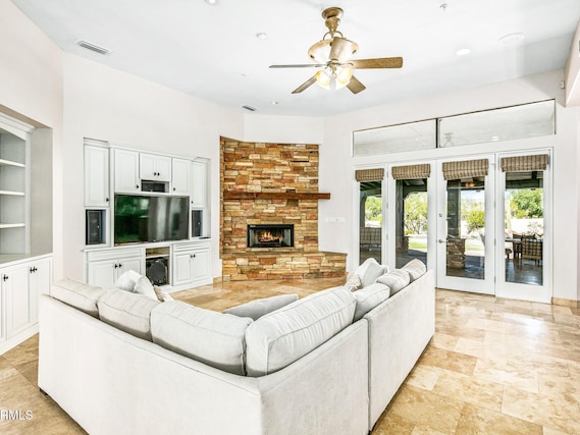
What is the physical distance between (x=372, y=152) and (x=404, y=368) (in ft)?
15.2

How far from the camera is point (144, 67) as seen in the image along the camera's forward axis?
4.56m

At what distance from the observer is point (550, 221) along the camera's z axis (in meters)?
4.73

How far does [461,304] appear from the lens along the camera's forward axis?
15.3ft

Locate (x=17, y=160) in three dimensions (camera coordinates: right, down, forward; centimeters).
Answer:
(-315, -66, 374)

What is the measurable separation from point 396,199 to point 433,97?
1.83 meters

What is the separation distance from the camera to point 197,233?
231 inches

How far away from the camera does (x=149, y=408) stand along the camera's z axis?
4.72ft

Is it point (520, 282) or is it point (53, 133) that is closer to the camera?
point (53, 133)

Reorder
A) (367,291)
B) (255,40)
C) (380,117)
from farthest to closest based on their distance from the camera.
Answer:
(380,117) → (255,40) → (367,291)

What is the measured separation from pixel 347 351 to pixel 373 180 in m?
5.06

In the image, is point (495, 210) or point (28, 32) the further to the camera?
point (495, 210)

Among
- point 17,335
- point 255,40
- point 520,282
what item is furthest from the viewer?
point 520,282

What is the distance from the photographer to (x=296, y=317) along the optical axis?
4.85ft

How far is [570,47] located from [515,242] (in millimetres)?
2633

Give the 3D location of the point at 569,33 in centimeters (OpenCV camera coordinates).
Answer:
(311, -206, 368)

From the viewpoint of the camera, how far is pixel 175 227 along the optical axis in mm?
5430

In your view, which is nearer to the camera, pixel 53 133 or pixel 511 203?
pixel 53 133

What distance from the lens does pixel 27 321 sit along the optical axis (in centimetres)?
327

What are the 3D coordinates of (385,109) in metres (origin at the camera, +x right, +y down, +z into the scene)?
(1.78, -2.01, 6.10)

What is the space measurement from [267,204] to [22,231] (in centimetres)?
404

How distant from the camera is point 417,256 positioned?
5.85m

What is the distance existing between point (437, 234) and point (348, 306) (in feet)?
14.3
